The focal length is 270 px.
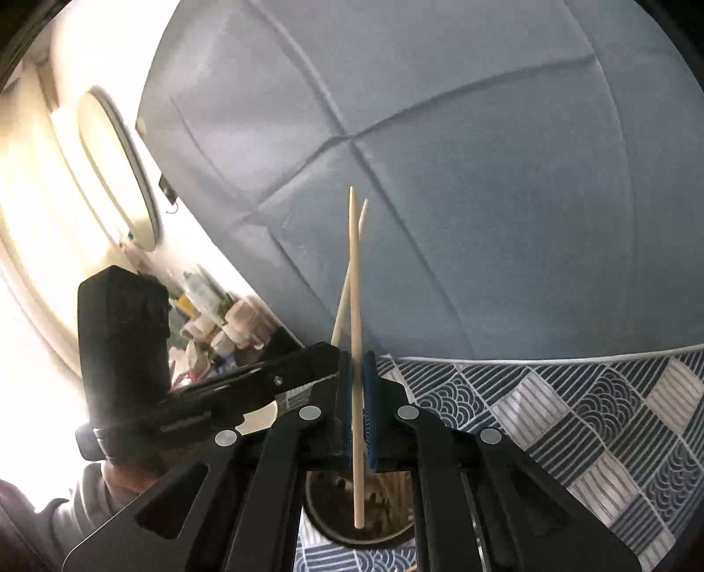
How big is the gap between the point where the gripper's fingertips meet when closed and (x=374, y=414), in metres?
0.05

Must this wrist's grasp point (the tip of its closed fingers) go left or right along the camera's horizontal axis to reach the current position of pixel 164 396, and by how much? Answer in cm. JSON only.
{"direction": "left", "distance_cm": 12.7}

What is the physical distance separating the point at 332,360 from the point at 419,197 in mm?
146

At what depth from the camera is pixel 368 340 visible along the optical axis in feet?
1.42

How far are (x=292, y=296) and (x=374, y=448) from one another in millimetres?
398

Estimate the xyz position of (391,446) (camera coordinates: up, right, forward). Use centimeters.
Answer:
(-4.6, 1.2, 7.1)

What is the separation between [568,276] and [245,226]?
1.334ft

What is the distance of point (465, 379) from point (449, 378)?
25mm

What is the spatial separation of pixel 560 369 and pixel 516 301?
127 mm

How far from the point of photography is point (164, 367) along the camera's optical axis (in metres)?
0.15

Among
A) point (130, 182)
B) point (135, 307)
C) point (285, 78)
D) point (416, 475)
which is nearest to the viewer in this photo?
point (416, 475)

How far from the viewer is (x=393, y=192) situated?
21.8 centimetres

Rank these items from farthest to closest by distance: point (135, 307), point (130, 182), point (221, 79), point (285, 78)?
1. point (130, 182)
2. point (221, 79)
3. point (285, 78)
4. point (135, 307)

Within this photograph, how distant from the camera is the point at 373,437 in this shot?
7.5 cm

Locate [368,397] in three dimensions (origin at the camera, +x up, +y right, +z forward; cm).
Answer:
(-3.8, 0.6, 9.3)

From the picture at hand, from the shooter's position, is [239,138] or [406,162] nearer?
[406,162]

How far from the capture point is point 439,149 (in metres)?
0.17

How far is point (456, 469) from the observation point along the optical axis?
55 millimetres

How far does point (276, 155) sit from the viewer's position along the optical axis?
248 millimetres

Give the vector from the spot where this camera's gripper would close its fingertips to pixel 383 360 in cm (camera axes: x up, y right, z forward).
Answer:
(-7.8, 5.4, 31.4)

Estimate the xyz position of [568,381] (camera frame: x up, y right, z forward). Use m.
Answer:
(-0.106, 0.258, 0.231)

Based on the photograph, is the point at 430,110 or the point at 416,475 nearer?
the point at 416,475

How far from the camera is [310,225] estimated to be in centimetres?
30.2

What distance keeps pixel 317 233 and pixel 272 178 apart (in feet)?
0.27

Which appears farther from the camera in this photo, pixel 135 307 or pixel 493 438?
pixel 135 307

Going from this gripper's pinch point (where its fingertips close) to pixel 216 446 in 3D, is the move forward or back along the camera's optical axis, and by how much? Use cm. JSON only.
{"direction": "back", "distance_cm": 6.8}

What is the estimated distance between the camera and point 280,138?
22.9 cm
